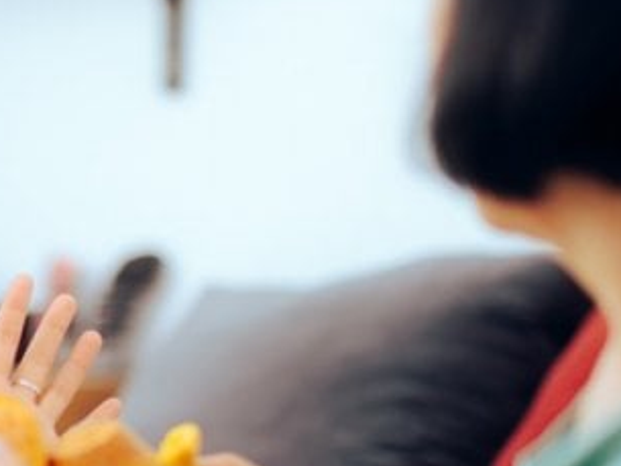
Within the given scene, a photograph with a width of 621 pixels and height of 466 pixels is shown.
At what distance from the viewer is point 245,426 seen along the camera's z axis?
225cm

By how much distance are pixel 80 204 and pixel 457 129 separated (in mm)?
2321

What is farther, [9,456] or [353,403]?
[353,403]

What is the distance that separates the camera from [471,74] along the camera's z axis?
2.66 ft

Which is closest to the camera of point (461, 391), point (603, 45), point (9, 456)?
point (603, 45)

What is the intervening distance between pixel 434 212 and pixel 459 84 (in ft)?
6.08

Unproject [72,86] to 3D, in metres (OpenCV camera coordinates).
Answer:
(-0.37, -0.23, 3.13)

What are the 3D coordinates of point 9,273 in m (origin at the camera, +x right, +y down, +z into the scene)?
(-0.49, 0.07, 3.24)

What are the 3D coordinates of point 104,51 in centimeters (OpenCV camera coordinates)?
(-32, -28, 308)

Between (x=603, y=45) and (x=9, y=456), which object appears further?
(x=9, y=456)

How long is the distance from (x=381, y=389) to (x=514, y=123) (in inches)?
55.0

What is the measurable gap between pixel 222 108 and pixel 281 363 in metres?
0.70

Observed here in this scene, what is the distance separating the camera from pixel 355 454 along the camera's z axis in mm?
2152

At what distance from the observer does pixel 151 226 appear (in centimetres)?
300

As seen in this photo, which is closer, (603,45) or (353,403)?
(603,45)

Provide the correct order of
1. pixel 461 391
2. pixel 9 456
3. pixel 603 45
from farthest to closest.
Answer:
pixel 461 391
pixel 9 456
pixel 603 45

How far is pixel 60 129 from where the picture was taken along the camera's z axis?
3.15 metres

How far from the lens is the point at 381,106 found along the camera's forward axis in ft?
8.98

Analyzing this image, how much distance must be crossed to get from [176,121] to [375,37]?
1.25 feet

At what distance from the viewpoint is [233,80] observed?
2897 mm

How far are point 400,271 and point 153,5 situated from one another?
2.71 ft

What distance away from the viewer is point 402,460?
2.13 meters

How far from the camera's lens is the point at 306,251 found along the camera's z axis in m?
2.80
